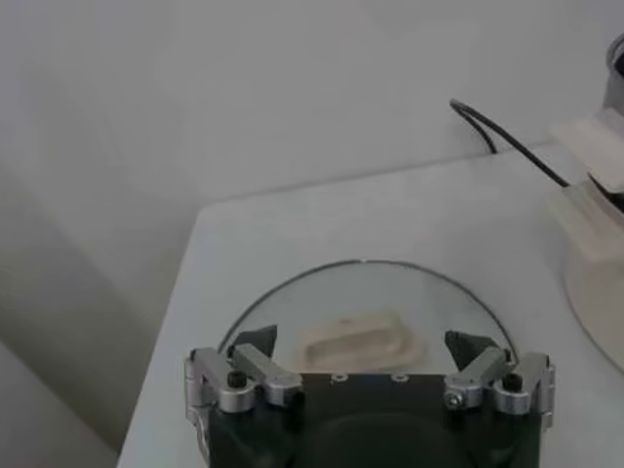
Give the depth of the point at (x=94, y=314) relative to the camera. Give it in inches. 29.8 in
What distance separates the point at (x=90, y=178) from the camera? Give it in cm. 60.4 cm
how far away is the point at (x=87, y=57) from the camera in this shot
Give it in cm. 51.0 cm
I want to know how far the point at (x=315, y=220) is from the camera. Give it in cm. 54.8 cm
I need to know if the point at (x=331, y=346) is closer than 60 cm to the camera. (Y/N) Y
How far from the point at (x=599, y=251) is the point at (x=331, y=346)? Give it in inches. 8.0 in
